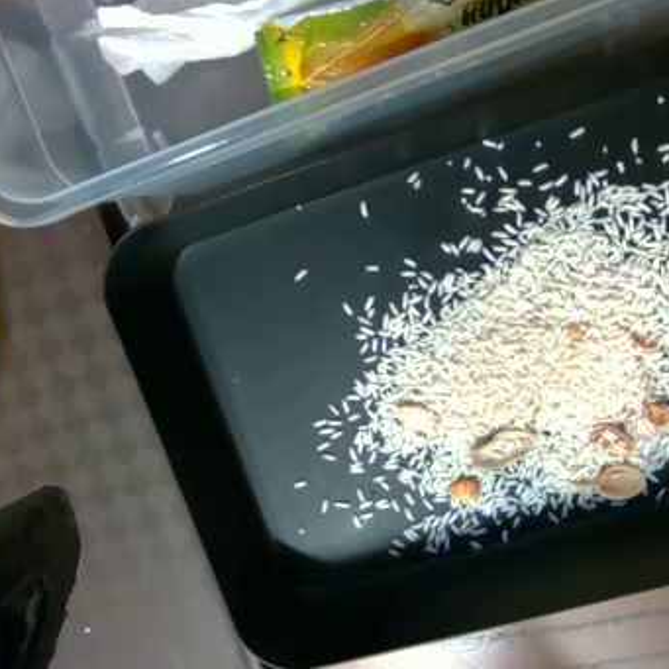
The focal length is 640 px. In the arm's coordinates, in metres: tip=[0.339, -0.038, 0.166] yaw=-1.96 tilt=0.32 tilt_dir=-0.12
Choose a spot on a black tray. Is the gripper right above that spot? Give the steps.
Black tray: at (330, 607)
Going straight down, the gripper lands at: (421, 347)
Gap right in the image ~ -0.039 m
Gap up in the image ~ -0.119 m
Image right, in the arm's axes = (cos(yaw), sin(yaw)) = (cos(-1.96), sin(-1.96)) = (-0.379, -0.925)
Image up, in the arm's axes = (-sin(yaw), cos(yaw)) = (0.925, -0.379)
Move = gap right * image right + gap up * image up = -0.039 * (-0.379, -0.925) + (-0.119) * (0.925, -0.379) = (-0.095, 0.081) m
Target = tip + move = (0.339, -0.038) + (-0.095, 0.081) = (0.244, 0.043) m
Distance to move = sqrt((-0.095)**2 + 0.081**2) = 0.125 m
Lined up (within 0.02 m)? 0.125 >= 0.02, so no
